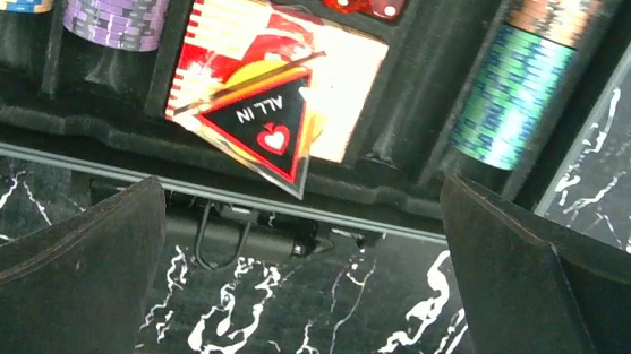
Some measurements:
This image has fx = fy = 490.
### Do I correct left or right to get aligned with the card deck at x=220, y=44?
Left.

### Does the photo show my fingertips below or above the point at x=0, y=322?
Above.

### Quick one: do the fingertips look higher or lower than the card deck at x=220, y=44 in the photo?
Lower.

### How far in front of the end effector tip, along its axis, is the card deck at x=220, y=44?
0.085 metres.

